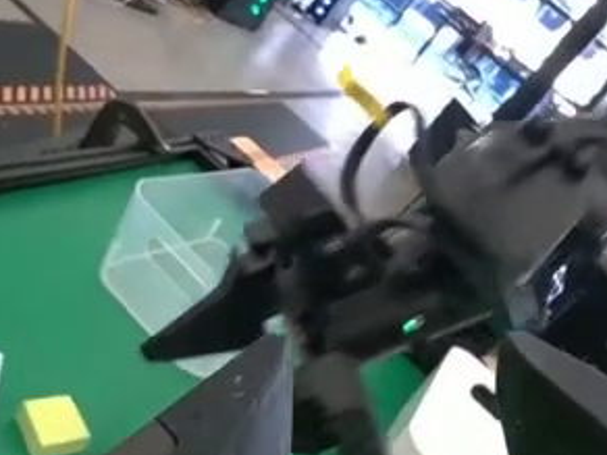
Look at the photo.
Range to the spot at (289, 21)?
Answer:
Estimated at 4971 millimetres.
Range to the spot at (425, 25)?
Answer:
Estimated at 4515 millimetres.
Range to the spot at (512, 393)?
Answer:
Estimated at 95 millimetres.
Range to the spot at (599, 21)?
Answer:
Estimated at 1063 millimetres.
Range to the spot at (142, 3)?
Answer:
Estimated at 3861 millimetres.
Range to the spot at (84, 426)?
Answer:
Estimated at 410 millimetres.
